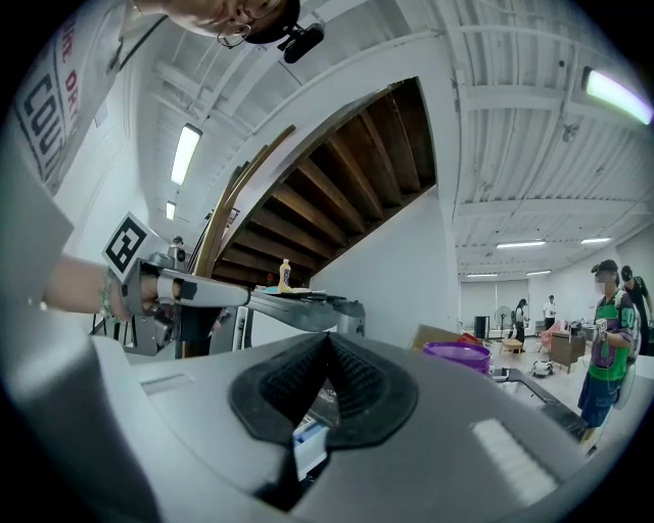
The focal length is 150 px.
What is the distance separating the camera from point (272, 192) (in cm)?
101.4

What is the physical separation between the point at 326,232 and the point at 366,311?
0.971m

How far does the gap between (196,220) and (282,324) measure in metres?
4.248

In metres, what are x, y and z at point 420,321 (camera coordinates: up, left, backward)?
(-0.639, -0.901, -1.365)

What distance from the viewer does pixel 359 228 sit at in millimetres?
1744

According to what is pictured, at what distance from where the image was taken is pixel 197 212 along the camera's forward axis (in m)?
2.752

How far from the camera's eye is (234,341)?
0.612m

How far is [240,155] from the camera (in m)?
1.323

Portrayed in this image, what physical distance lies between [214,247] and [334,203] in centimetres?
122.0

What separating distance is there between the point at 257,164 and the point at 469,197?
2.735 metres

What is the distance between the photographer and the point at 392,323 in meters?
1.482

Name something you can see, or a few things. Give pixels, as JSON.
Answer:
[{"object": "drawer", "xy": [310, 438]}]

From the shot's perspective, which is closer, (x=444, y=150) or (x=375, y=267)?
(x=444, y=150)

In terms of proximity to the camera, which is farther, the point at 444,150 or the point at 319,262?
the point at 319,262

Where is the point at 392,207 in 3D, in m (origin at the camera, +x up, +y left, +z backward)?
(0.611, -0.753, -1.755)

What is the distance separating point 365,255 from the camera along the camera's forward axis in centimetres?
183.3

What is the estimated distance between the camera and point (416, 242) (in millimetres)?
1577
